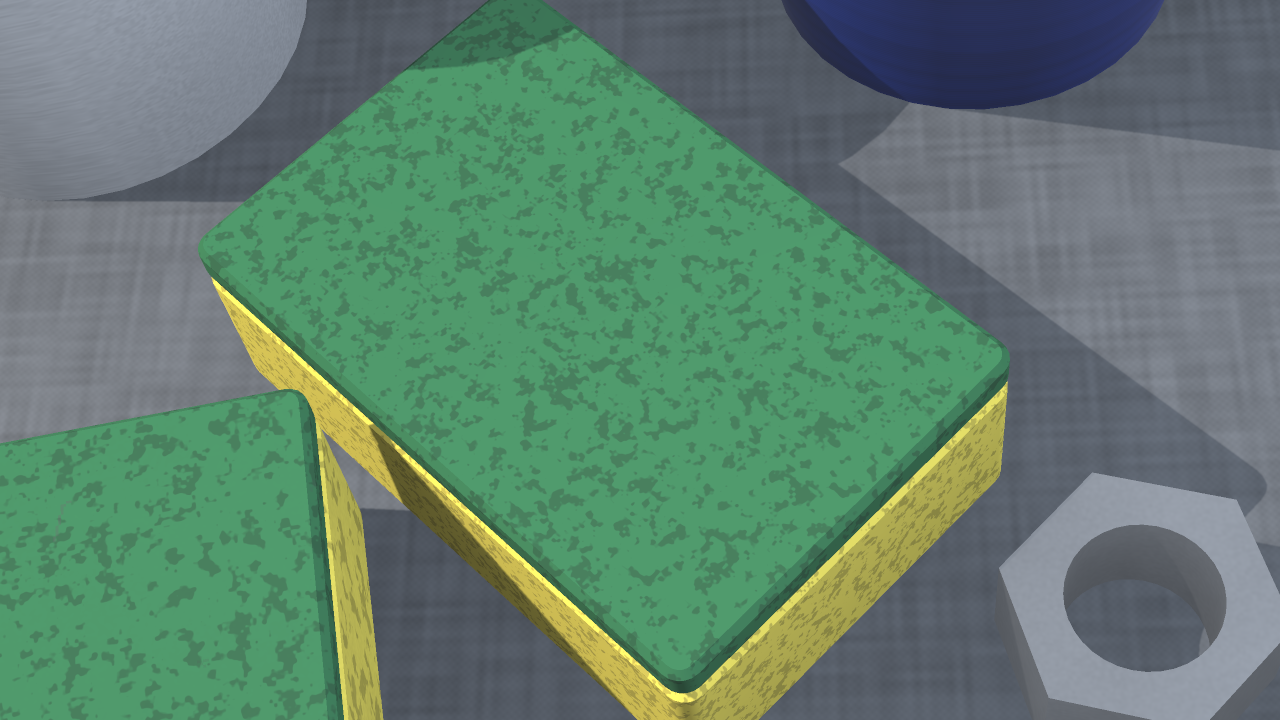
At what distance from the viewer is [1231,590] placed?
0.279 m

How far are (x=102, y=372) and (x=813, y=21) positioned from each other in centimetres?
12.0

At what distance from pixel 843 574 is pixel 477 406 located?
51mm

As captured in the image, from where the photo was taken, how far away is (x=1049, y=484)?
0.308m

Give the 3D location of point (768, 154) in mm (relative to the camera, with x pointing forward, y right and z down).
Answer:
(340, 20, -32)

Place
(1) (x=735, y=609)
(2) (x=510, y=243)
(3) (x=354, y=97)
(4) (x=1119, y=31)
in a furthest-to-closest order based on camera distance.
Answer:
(3) (x=354, y=97) > (4) (x=1119, y=31) > (2) (x=510, y=243) > (1) (x=735, y=609)

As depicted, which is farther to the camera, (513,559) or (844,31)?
(844,31)

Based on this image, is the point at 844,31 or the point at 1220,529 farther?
the point at 844,31

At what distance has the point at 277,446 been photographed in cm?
28.2

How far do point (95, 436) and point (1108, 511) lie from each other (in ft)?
0.430

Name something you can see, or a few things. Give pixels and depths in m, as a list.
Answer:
- nut (1152,550): 0.291 m

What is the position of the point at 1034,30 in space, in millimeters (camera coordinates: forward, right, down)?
(318, 57, -47)

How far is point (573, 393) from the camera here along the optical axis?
0.284 m

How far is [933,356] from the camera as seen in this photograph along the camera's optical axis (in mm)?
281

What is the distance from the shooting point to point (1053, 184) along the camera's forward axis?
1.090 feet

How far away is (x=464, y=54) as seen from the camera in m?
0.313

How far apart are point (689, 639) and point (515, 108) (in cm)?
8.4

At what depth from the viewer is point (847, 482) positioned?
10.77 inches
